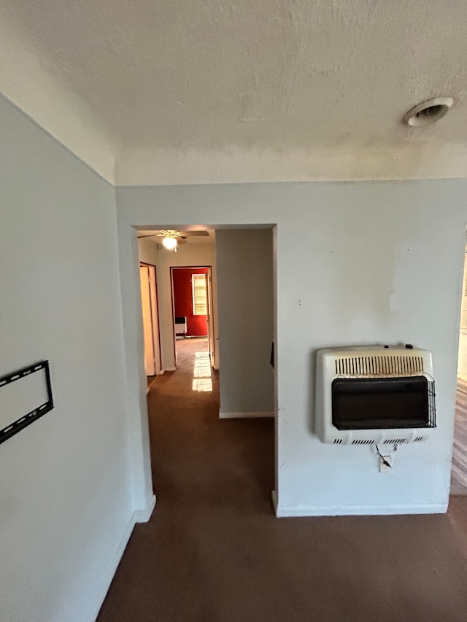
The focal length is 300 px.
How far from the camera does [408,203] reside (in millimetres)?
1707

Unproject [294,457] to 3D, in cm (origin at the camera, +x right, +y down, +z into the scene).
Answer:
(39, 93, 190)

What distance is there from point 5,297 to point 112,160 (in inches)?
42.5

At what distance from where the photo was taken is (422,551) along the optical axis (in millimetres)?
1714

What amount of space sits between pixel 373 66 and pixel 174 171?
1.05 meters

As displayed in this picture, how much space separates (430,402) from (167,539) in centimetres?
174

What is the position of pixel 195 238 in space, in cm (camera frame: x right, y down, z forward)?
(-65, -123, 507)

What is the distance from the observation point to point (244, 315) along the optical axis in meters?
3.35

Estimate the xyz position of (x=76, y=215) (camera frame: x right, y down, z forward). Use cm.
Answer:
(-68, -42, 131)

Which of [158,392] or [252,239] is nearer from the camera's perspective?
[252,239]

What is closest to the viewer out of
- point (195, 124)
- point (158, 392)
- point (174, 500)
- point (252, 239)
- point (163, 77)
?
point (163, 77)

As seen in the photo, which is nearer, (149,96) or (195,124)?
(149,96)

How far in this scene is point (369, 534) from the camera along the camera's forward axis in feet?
6.00

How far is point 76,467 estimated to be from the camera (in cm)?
126

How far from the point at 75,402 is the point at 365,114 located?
5.85 ft

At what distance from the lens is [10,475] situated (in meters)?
0.90

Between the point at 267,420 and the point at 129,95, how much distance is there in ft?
10.2

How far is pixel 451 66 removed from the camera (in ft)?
3.41

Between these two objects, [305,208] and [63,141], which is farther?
[305,208]

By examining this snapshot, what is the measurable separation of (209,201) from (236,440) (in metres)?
2.27

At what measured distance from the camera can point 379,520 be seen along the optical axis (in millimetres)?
1933

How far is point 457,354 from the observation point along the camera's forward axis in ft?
5.89

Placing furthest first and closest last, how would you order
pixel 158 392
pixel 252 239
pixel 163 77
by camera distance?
pixel 158 392 > pixel 252 239 > pixel 163 77
